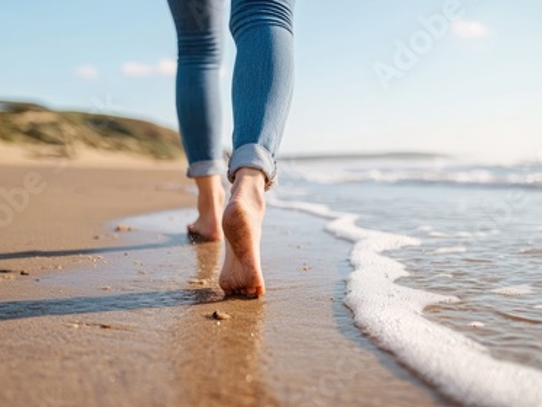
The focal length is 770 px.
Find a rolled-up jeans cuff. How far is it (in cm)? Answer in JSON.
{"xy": [253, 162], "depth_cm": 161.5}
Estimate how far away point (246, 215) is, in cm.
157.8
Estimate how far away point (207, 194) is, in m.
2.363
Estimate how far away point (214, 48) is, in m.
2.230
